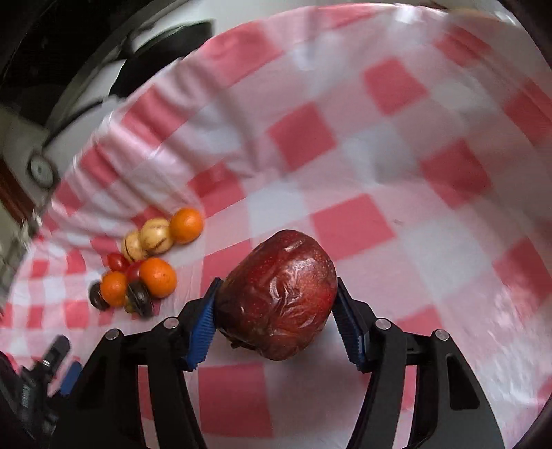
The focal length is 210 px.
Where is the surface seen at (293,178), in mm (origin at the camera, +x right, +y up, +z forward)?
(19, 56, 228)

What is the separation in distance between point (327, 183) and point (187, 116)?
0.16 metres

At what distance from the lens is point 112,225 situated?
0.25 metres

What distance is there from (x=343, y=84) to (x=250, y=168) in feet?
0.44

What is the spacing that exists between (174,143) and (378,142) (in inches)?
8.18

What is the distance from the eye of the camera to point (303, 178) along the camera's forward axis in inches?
8.83

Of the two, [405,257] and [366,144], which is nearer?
[405,257]

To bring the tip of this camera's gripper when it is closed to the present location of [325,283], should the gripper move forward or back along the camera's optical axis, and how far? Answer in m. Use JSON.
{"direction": "back", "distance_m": 0.033}

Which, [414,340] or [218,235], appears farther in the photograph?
[218,235]

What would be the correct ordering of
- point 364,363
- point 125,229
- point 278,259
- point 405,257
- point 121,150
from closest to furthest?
point 364,363 → point 278,259 → point 405,257 → point 121,150 → point 125,229

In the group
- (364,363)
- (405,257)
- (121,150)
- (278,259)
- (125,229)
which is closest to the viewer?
(364,363)

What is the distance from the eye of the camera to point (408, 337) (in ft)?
0.22

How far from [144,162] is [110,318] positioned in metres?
0.24

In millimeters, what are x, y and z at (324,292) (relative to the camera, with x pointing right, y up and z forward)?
(22, -29, 94)

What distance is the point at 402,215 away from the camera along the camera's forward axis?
16.0 centimetres

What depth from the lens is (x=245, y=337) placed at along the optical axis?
83 millimetres

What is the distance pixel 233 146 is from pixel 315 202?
10.2 cm

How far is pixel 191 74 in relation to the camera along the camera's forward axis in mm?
147

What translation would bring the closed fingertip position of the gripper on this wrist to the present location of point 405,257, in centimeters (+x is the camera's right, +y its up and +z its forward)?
(9.5, 1.5, 0.8)

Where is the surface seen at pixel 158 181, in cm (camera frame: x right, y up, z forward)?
(-13.4, 5.5, 21.3)

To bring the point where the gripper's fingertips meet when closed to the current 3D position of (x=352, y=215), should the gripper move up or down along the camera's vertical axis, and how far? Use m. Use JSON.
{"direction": "up", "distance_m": 0.049}

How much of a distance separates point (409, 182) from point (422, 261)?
83 millimetres

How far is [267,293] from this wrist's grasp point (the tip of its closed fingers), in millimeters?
45

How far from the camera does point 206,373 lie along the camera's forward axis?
0.447ft

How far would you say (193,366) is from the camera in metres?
0.06

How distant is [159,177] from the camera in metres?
0.21

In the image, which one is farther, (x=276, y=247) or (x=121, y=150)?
(x=121, y=150)
